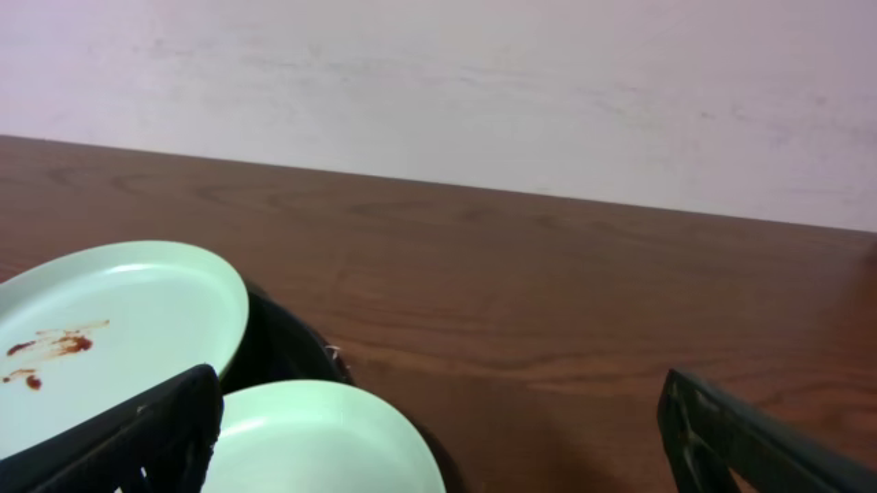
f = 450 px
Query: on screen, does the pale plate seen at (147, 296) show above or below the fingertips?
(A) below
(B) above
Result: (B) above
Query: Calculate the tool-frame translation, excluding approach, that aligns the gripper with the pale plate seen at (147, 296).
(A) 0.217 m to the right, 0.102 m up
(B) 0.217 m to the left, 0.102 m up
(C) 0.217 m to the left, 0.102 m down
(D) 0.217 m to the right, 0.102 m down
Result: (C) 0.217 m to the left, 0.102 m down
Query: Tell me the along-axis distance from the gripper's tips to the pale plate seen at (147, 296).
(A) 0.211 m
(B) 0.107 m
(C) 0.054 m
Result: (A) 0.211 m
